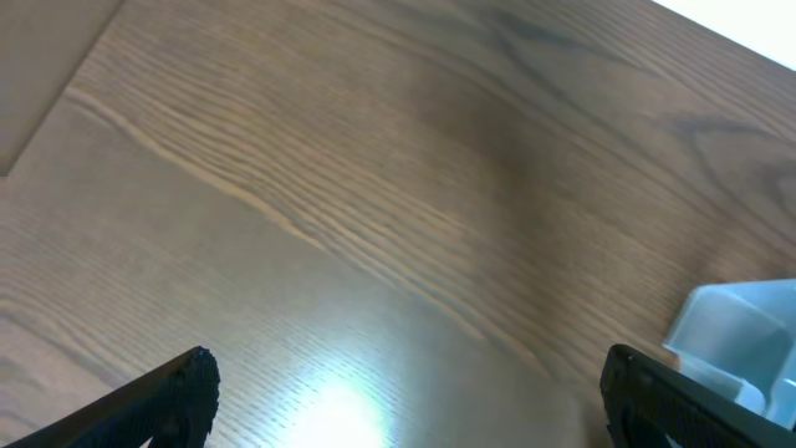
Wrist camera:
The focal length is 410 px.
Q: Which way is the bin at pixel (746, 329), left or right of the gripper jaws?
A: right
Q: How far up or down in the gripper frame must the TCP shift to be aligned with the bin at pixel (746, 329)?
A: 15.3 centimetres down
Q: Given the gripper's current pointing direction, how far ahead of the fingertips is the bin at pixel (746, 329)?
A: 19.2 centimetres
